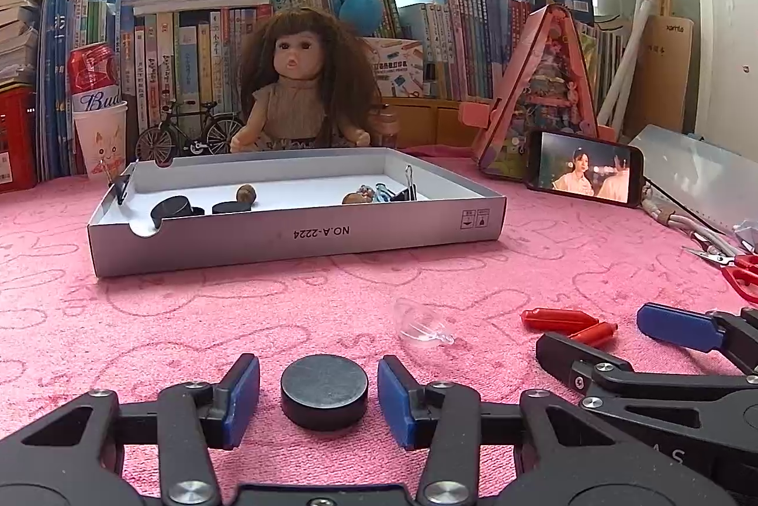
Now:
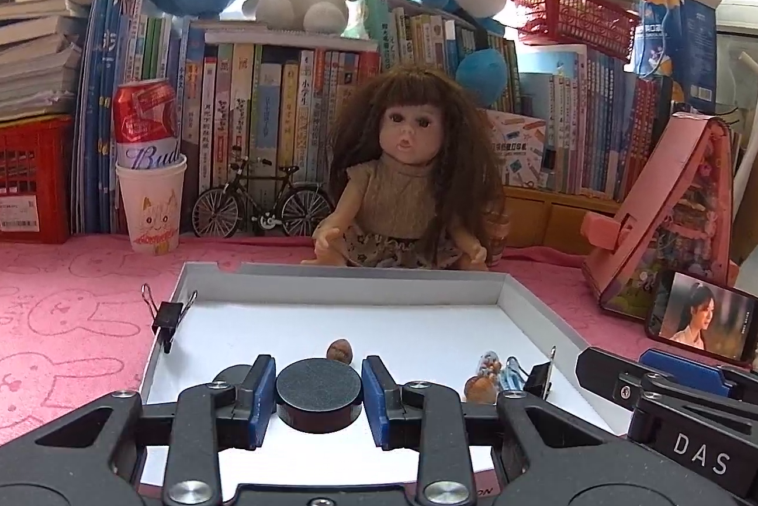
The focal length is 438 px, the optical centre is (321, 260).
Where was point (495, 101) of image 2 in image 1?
[375, 31]
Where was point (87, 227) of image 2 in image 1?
[51, 173]
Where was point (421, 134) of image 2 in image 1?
[304, 54]
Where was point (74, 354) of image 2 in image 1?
[52, 227]
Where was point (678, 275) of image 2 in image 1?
[545, 134]
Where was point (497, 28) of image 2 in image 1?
out of view
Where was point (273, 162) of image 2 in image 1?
[196, 102]
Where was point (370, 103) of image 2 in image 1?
[262, 39]
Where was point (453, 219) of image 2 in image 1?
[341, 118]
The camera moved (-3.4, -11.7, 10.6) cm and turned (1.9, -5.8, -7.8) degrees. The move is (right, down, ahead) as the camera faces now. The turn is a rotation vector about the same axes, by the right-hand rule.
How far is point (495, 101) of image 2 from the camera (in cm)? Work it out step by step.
Match in image 1: (375, 31)
Lens distortion: too large to triangulate
Depth by eye ≈ 54.7 cm
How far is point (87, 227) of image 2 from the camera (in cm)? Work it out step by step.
Match in image 1: (51, 173)
Lens distortion: too large to triangulate
Depth by eye ≈ 47.9 cm
